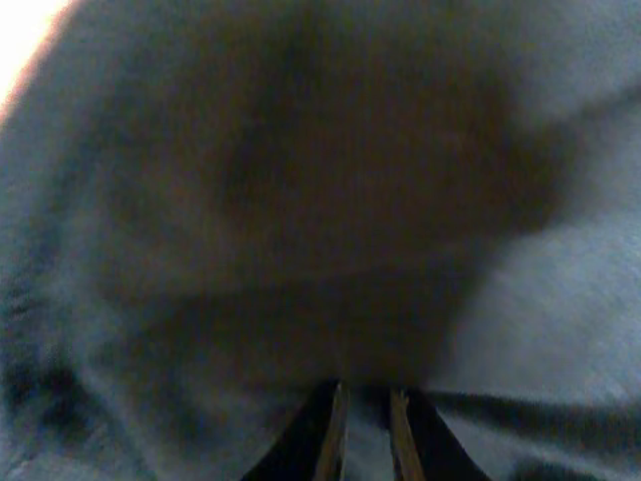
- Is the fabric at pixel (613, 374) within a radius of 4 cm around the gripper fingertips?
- No.
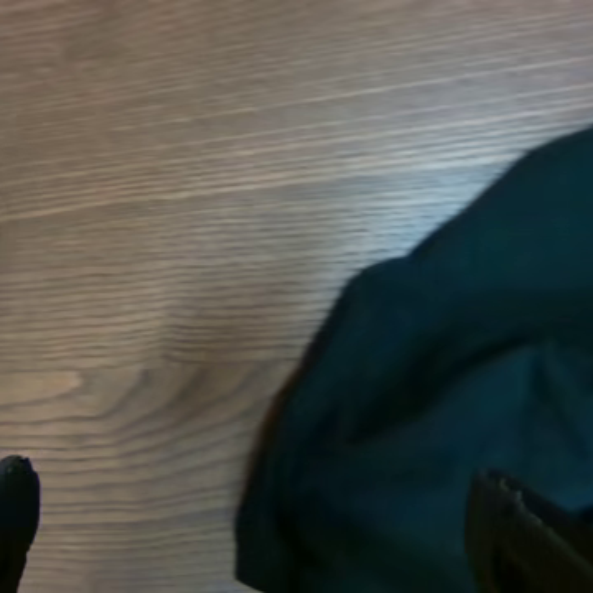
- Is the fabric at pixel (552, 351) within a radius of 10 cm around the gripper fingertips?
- No.
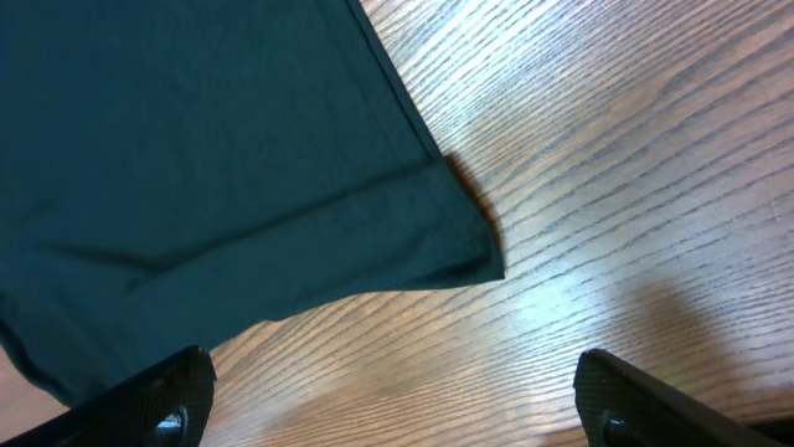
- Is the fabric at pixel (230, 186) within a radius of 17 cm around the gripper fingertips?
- No.
